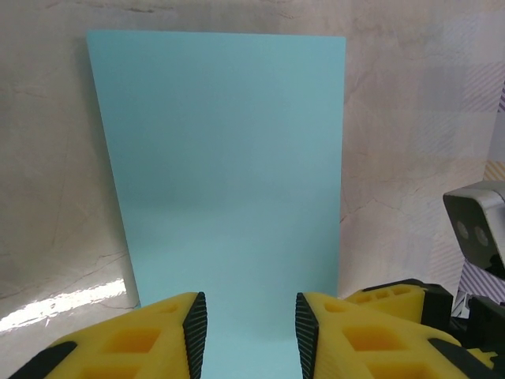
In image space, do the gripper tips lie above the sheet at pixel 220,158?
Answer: no
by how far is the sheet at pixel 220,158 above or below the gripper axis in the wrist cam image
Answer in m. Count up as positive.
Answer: +0.030
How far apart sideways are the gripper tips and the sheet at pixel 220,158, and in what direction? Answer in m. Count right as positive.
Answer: -0.011
